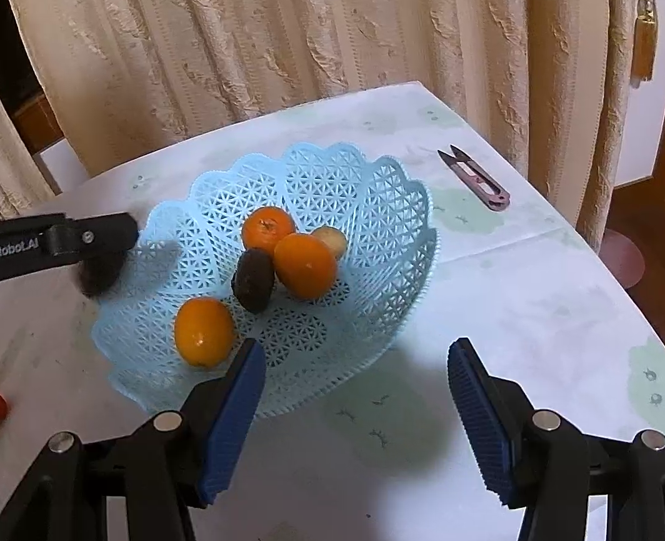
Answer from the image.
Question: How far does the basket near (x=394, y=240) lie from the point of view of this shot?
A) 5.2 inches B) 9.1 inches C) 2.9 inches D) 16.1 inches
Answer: B)

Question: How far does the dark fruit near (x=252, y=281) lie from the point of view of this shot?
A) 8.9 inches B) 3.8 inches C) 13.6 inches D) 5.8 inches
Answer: A)

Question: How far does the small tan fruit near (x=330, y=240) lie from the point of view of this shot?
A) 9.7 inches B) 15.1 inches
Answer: A)

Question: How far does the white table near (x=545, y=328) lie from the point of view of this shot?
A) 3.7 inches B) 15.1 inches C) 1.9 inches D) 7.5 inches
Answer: D)

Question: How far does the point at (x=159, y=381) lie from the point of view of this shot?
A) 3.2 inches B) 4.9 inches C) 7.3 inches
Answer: C)

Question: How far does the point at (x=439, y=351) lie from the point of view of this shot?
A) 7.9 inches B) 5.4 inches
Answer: A)

